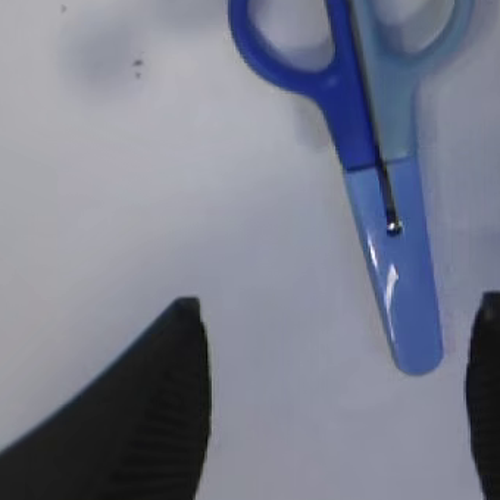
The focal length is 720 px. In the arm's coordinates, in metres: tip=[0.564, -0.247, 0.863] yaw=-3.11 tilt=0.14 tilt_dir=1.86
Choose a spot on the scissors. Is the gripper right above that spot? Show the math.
Scissors: at (362, 121)
Where the gripper would land: (322, 134)
Error right in the picture ≈ 0.009 m
Error up in the picture ≈ 0.007 m
Picture right, in the arm's axes = (cos(yaw), sin(yaw)) = (cos(-3.11), sin(-3.11)) = (-1.000, -0.032)
Picture up, in the arm's axes = (-sin(yaw), cos(yaw)) = (0.032, -1.000)
Move = error right * picture right + error up * picture up = 0.009 * (-1.000, -0.032) + 0.007 * (0.032, -1.000) = (-0.009, -0.007) m
New position = tip + move = (0.564, -0.247) + (-0.009, -0.007) = (0.555, -0.254) m
Distance to move = sqrt((-0.009)^2 + (-0.007)^2) = 0.011 m
Lined up (within 0.02 m)? 0.011 < 0.02, so yes
